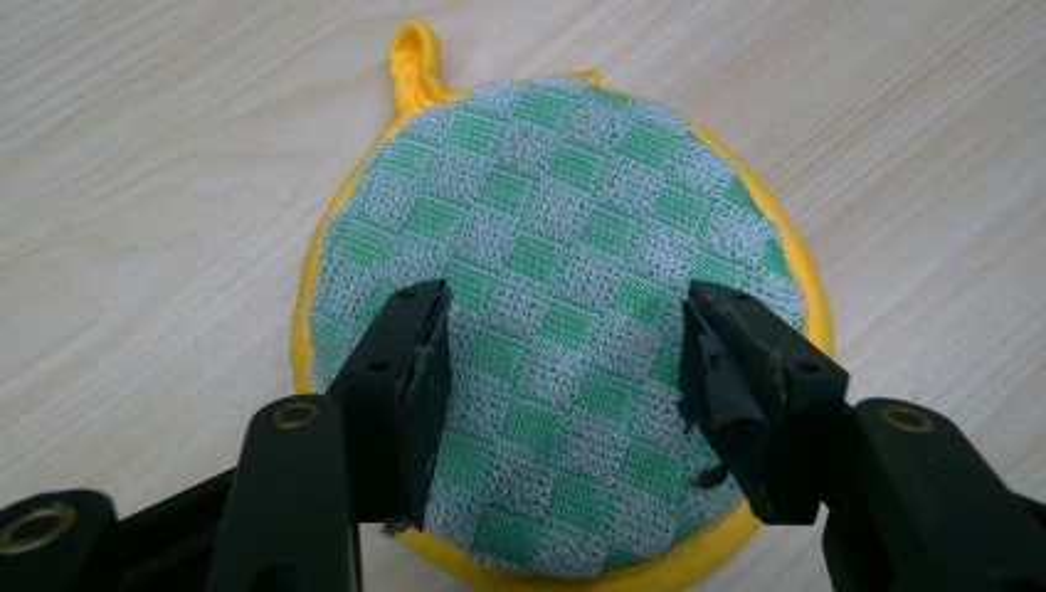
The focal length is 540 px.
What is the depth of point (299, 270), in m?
0.144
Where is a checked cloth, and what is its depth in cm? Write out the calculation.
Pixel: (556, 284)
Endpoints: (404, 126), (716, 521)
Apparent size = sqrt((716 - 404)^2 + (521 - 126)^2) = 503 px
Actual size: about 10.6 cm
Depth = focal length * actual size / apparent size = 540 * 10.6 / 503 = 11.4 cm
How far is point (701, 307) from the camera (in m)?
0.087
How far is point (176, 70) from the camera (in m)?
0.158
